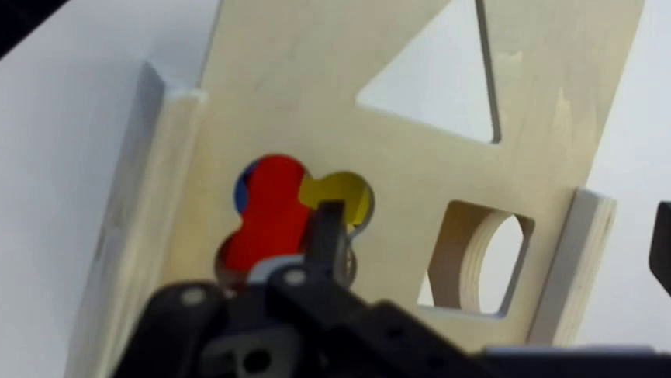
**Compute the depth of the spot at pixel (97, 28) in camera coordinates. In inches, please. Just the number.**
9.5

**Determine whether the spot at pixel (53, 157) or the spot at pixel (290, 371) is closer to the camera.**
spot at pixel (290, 371)

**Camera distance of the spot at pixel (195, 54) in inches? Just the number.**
10.0

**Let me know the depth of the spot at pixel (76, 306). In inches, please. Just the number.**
10.5

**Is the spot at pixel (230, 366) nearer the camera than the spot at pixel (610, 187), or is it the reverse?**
spot at pixel (230, 366)

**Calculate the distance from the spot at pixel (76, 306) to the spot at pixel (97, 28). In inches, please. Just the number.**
4.8

